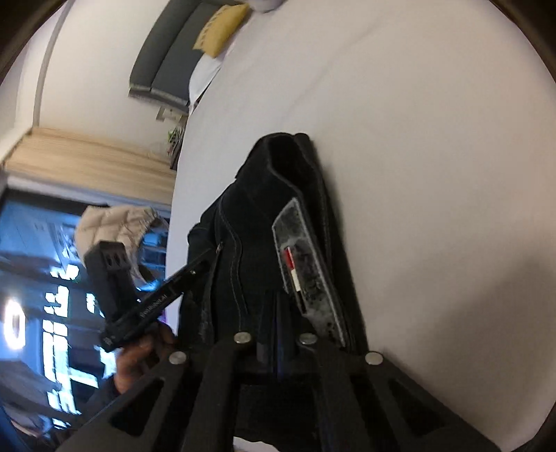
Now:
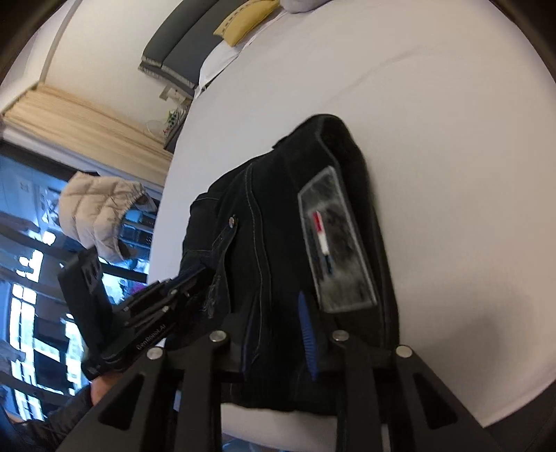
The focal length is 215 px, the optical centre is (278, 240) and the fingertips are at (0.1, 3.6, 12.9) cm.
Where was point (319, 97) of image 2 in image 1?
[287, 100]
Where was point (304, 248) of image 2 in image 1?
[282, 283]
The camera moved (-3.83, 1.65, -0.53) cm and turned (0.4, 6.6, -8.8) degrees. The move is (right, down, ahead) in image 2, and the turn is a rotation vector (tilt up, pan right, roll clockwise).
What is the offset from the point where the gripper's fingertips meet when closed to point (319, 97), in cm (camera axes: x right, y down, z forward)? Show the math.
Match in image 1: (287, 100)
Lens distortion: too large to triangulate
Depth by eye ≈ 20.9 cm
Right of the camera ≈ 4.8 cm
Down from the camera ≈ -16.9 cm
From the fingertips = (right, down, depth) - fingertips = (4.8, -16.9, 20.9) - (0.1, 3.6, 12.9) = (4.7, -20.5, 8.0) cm
Between the fingers? no
